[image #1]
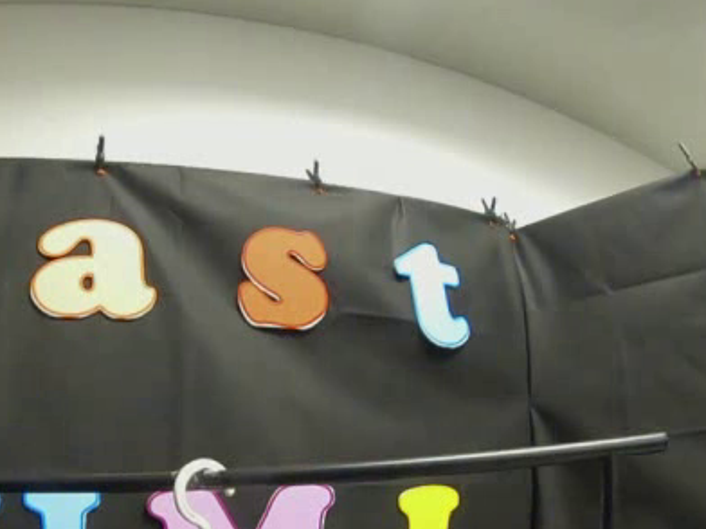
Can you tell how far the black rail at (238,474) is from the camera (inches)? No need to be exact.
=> It's roughly 17 inches from the lens.
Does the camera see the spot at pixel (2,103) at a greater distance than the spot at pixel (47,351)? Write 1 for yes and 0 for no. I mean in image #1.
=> 1
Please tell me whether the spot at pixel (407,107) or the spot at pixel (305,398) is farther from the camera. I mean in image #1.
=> The spot at pixel (407,107) is farther.
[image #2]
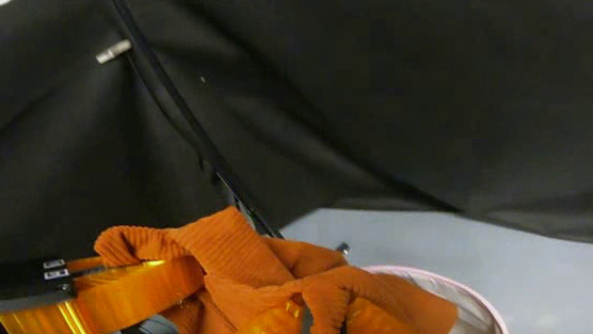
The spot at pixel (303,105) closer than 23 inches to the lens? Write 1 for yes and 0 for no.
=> 0
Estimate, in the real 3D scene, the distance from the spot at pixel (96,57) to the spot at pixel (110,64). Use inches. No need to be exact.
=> About 2 inches.
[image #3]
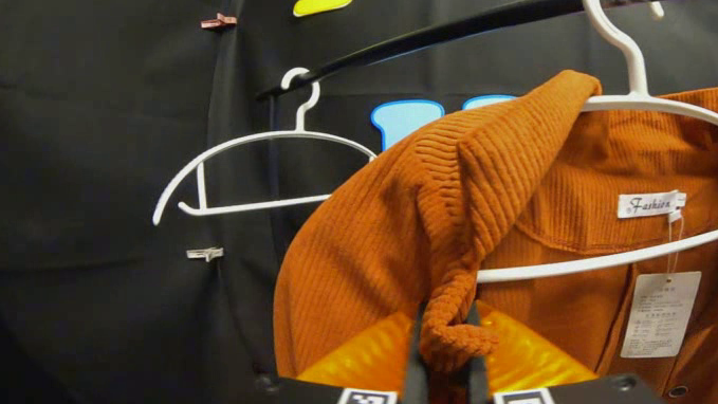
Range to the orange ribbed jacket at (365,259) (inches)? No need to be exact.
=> Close to 5 inches.
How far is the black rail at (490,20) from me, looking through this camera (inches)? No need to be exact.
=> Roughly 7 inches.
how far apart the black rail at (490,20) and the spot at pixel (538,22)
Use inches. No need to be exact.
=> Around 21 inches.
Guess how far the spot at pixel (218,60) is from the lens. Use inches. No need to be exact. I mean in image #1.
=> Depth: 84 inches.
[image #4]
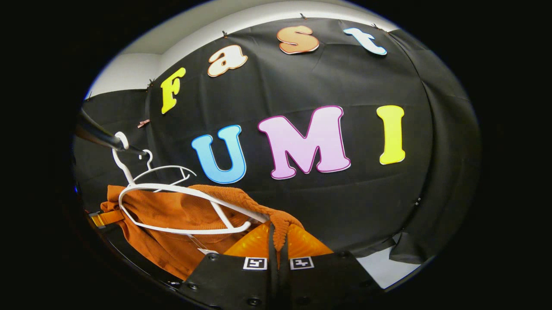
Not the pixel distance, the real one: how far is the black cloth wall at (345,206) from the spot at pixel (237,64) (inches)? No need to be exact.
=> 38 inches
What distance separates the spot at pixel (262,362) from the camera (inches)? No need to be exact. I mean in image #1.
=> About 42 inches from the camera.
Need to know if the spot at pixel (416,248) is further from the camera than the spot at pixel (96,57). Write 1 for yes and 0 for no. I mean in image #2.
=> 1
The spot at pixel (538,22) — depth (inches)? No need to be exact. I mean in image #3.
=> Around 21 inches.
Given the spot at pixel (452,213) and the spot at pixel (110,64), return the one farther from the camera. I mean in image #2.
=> The spot at pixel (452,213) is the more distant one.
